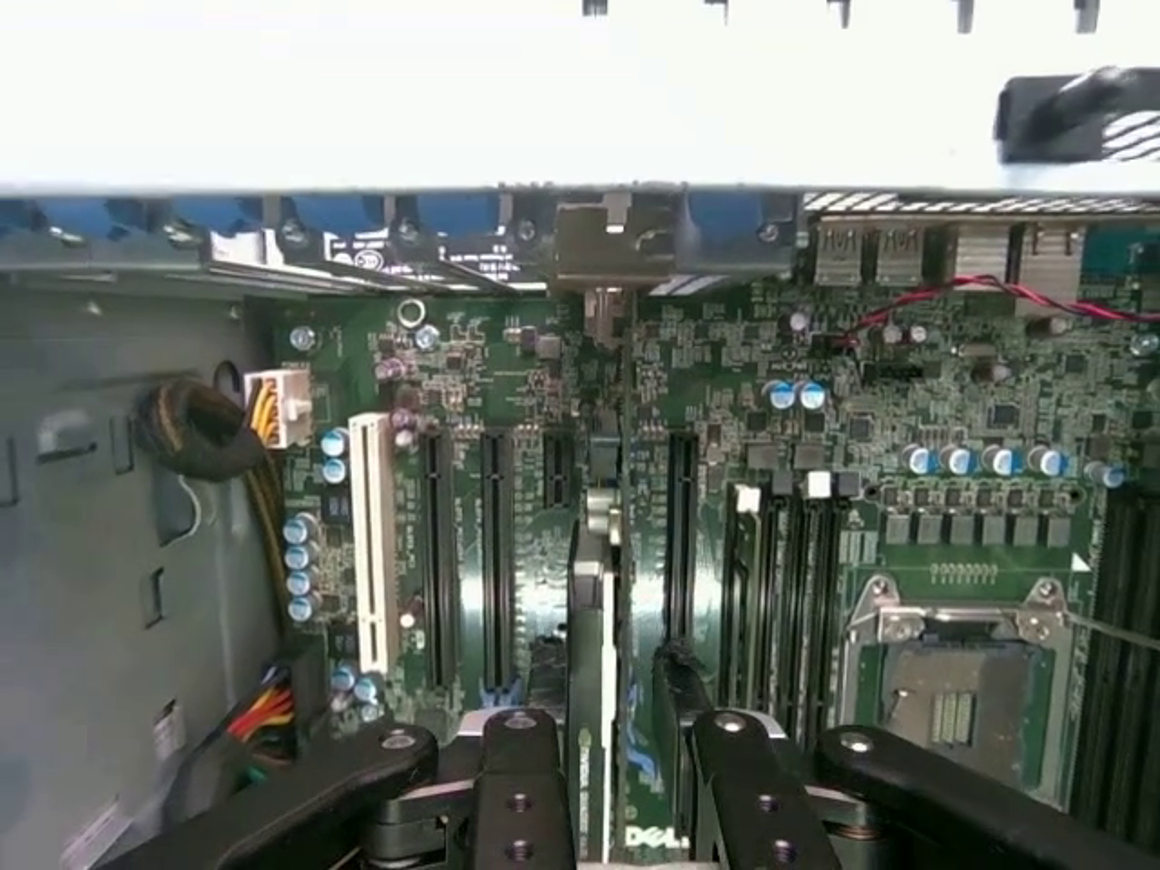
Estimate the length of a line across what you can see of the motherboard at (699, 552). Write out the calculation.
True span ≈ 27.3 cm
Opposite edges: (293, 605), (1107, 500)
Span in the image = √((1107 - 293)² + (605 - 500)²) = 821 px
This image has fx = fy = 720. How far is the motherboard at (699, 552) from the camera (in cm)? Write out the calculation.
Depth = focal length × true span / span in the image = 720 × 27.3 / 821 = 23.9 cm
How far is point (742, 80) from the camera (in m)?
0.078
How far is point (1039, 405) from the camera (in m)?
0.228
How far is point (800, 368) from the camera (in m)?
0.230
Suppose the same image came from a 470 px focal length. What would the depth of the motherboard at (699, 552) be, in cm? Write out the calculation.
Depth = focal length × true span / span in the image = 470 × 27.3 / 821 = 15.6 cm
